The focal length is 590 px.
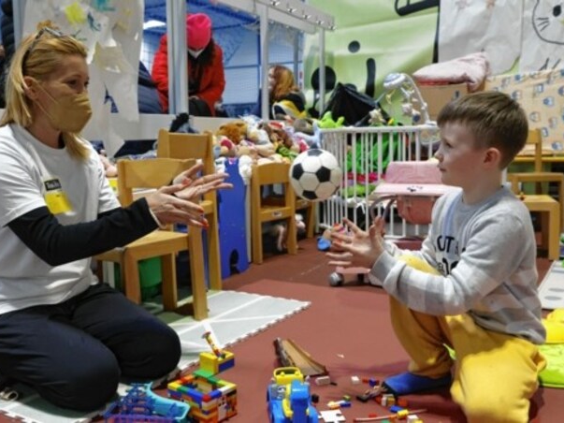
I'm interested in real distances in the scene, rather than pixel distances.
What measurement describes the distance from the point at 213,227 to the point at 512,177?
209cm

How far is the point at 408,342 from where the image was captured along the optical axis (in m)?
1.64

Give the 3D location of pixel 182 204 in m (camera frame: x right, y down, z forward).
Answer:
(-0.27, -0.02, 1.62)

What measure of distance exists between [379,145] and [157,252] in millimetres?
2086

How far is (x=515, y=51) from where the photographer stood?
189 inches

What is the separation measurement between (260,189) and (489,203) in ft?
7.12

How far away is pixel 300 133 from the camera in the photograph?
4230mm

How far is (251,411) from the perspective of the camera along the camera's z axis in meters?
1.58

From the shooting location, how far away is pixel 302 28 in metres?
5.07

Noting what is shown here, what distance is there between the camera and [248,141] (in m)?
3.73

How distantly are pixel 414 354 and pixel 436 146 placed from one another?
259 centimetres

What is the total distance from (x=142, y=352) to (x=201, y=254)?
75cm

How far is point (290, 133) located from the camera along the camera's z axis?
4.15 meters

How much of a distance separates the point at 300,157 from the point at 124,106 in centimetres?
94

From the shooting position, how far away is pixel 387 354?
77.0 inches

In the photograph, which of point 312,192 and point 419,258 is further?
point 312,192

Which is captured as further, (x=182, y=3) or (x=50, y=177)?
(x=182, y=3)

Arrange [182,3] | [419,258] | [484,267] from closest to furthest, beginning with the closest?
[484,267]
[419,258]
[182,3]

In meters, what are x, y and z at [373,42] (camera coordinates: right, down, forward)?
(0.84, -1.54, 5.43)

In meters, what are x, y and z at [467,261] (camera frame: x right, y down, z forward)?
(0.44, 0.12, 1.42)

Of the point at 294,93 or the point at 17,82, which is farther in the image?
the point at 294,93

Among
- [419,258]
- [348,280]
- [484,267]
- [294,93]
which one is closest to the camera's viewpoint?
[484,267]

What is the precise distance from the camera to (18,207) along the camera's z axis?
5.03ft
